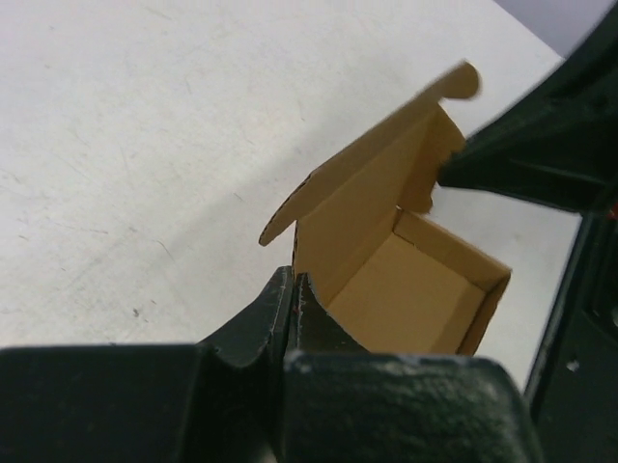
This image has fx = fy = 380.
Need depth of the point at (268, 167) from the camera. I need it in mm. about 313 millimeters
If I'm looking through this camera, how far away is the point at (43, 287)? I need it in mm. about 231 millimeters
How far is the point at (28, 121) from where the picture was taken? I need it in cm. about 26 centimeters
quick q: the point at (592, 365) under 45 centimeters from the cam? yes
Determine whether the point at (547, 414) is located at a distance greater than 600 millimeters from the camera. no
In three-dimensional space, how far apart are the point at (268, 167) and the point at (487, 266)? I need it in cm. about 18 centimeters
